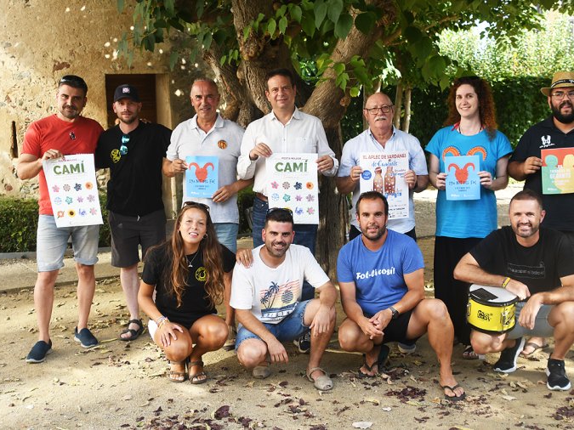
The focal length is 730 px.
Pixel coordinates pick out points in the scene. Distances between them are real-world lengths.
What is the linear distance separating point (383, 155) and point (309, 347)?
1.45 m

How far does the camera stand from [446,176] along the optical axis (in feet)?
16.6

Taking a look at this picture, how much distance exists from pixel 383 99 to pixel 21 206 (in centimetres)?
583

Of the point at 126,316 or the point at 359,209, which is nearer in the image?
the point at 359,209

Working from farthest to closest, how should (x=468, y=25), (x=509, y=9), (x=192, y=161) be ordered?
(x=468, y=25), (x=509, y=9), (x=192, y=161)

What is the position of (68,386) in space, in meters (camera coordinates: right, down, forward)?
(-1.42, 1.12, 4.82)

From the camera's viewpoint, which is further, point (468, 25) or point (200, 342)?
point (468, 25)

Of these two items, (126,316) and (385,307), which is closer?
(385,307)

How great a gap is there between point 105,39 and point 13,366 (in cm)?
581

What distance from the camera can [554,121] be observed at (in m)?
5.10

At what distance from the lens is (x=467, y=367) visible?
4.96 m

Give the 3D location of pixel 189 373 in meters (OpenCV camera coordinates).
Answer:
(-0.64, 1.05, 4.84)

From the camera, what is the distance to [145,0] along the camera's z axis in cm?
635

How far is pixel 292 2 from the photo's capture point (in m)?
6.49

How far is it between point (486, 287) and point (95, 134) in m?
3.07

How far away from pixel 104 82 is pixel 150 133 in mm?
4672

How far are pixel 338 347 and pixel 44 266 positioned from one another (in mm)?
2240

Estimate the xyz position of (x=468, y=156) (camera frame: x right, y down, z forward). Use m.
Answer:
(1.25, -0.40, 4.98)

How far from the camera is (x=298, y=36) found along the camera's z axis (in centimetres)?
657

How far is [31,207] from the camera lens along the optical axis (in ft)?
30.5

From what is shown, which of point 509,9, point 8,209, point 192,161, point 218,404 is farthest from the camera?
point 509,9

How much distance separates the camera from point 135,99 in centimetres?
554

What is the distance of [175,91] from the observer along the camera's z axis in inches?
403
